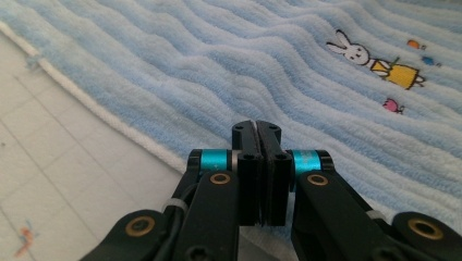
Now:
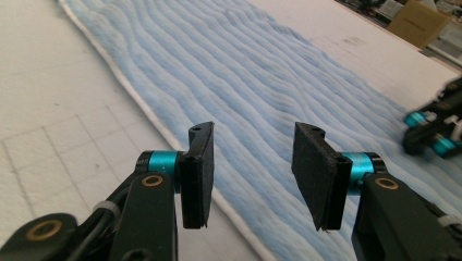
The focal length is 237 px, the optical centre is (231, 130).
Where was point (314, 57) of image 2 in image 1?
out of view
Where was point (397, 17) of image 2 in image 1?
out of view
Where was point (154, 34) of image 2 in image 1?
out of view
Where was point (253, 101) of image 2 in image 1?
[197, 25]
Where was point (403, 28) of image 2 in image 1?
out of view
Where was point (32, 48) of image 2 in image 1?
out of view
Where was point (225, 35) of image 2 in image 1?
out of view
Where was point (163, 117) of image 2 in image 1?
[82, 73]
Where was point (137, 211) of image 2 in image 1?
on the gripper
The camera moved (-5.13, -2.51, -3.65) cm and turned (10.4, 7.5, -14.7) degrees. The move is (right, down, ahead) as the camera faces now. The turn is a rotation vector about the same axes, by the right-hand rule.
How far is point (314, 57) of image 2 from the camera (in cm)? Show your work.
Match in image 1: out of view, so can't triangulate
Estimated depth ≈ 31.3 cm
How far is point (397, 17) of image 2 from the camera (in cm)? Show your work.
Match in image 1: out of view, so can't triangulate
Estimated depth ≈ 251.4 cm
